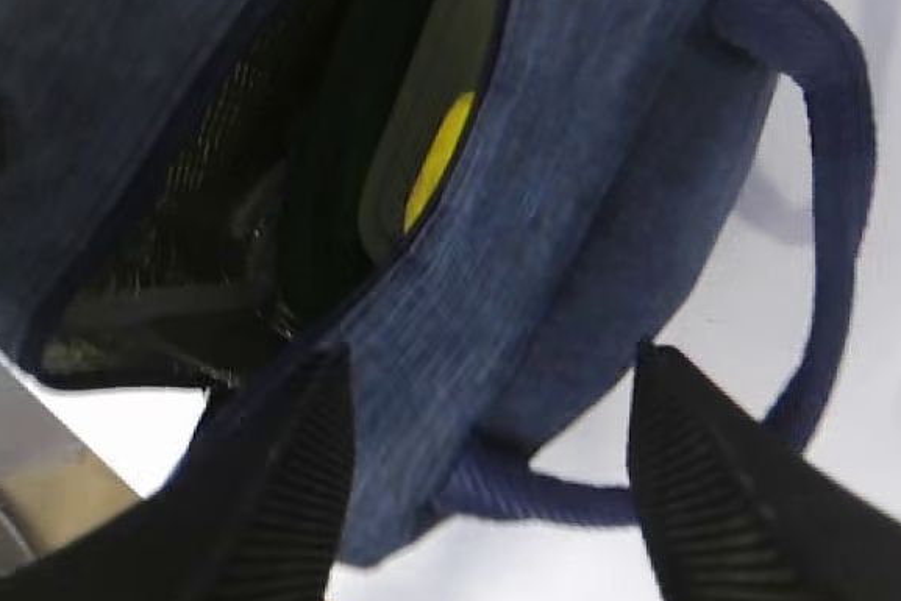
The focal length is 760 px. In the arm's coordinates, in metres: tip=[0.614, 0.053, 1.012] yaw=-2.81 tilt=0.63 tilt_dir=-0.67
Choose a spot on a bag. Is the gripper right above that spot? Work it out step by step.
Bag: pixel (166, 25)
Where the gripper would land: (661, 341)
Gap right in the picture ≈ -0.099 m
Gap up in the picture ≈ 0.087 m
Picture right, in the arm's axes = (cos(yaw), sin(yaw)) = (cos(-2.81), sin(-2.81)) = (-0.946, -0.326)
Picture up, in the arm's axes = (-sin(yaw), cos(yaw)) = (0.326, -0.946)
Move = gap right · picture right + gap up · picture up = -0.099 · (-0.946, -0.326) + 0.087 · (0.326, -0.946) = (0.122, -0.050) m
Goal = tip + move = (0.614, 0.053) + (0.122, -0.050) = (0.736, 0.003) m
Length of the move = √(0.122² + (-0.050)²) = 0.132 m
Lined up (within 0.02 m)? 0.132 ≥ 0.02, so no
